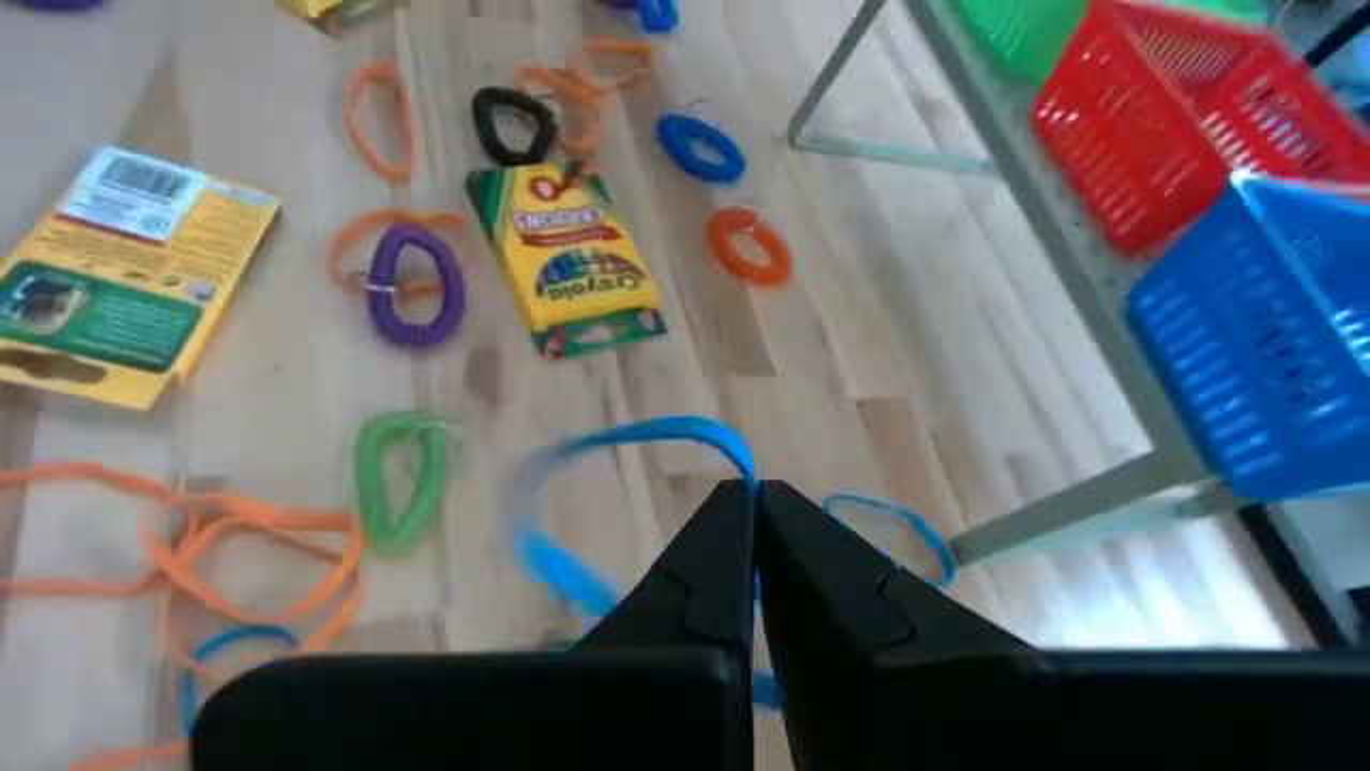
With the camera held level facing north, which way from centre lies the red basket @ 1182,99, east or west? east
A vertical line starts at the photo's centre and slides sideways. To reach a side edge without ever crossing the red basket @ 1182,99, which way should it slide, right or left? left
